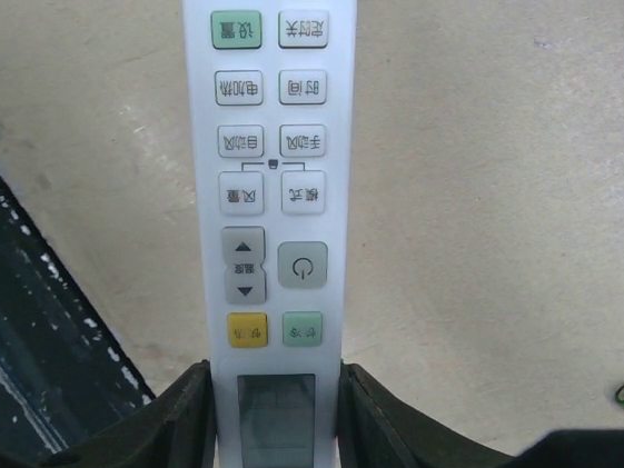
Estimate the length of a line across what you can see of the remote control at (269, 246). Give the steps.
Physical size ≈ 3.4 cm
Edges: (200, 246), (345, 246)
Apparent size = 345 - 200 = 145 px
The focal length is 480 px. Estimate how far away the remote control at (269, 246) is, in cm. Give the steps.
Depth = focal length * physical size / apparent size = 480 * 3.4 / 145 = 11.3 cm
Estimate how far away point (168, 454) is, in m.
0.077
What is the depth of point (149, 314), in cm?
24.7
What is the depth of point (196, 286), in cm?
23.9
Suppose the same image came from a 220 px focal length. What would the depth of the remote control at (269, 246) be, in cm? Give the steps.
Depth = focal length * physical size / apparent size = 220 * 3.4 / 145 = 5.2 cm
